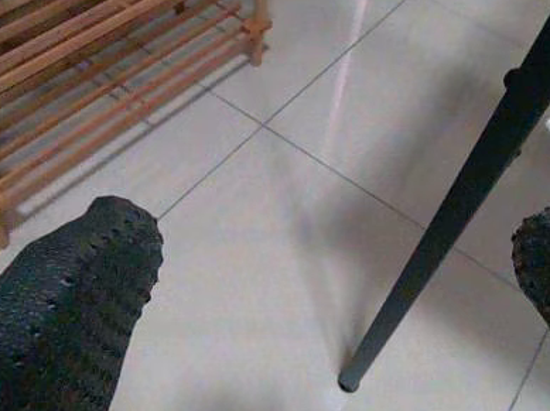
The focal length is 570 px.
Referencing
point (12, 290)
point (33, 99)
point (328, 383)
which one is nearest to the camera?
point (12, 290)

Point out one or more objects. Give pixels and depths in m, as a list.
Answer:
- dark counter leg (521,105): 0.316 m

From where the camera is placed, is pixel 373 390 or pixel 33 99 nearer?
pixel 373 390

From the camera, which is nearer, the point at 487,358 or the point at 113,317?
the point at 113,317

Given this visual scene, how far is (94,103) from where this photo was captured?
36.29 inches

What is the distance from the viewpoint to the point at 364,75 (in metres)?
1.002

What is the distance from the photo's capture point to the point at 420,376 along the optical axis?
2.367ft

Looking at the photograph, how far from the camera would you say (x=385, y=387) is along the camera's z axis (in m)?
0.712

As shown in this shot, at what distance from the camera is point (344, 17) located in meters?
1.083

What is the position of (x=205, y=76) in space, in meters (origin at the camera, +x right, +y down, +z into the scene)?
(-0.119, -0.221, 0.978)

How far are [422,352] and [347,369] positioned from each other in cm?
11.7

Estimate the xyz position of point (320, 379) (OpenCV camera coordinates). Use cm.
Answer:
(5.5, 21.2, 70.9)

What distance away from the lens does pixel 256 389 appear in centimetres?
69.6

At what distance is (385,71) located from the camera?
39.85 inches

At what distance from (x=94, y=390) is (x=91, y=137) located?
33.27 inches

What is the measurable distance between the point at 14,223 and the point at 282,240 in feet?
1.203

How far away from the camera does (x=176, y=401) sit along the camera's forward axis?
2.238 feet

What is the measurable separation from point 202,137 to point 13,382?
84.7cm
